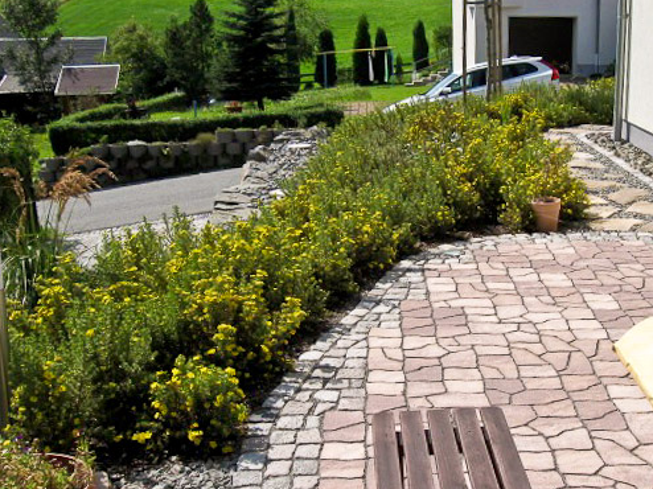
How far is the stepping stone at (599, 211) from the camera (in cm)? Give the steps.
Opposite edges: (585, 210), (618, 210)
True span ≈ 31.8 cm
Apparent span = 618 − 585 = 33 px
Focal length ≈ 850 px
Depth = focal length × true span / apparent span = 850 × 31.8 / 33 = 819.1 cm
